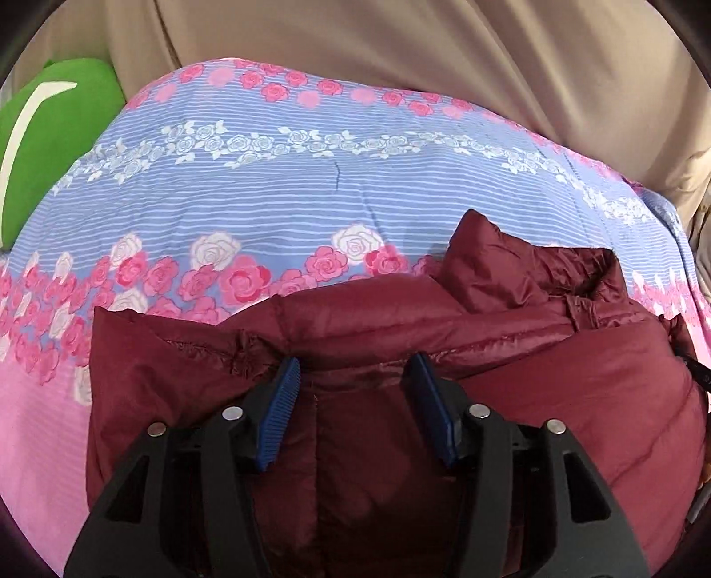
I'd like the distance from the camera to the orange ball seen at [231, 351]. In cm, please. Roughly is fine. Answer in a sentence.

This image doesn't seem to have an orange ball in it.

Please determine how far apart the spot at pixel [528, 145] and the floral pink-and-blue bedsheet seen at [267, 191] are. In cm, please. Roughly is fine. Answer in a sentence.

It comes to 34 cm.

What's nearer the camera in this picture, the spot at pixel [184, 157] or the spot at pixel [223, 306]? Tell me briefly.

Closer: the spot at pixel [223, 306]

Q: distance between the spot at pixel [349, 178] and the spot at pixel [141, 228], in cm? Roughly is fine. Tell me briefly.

Approximately 20 cm.

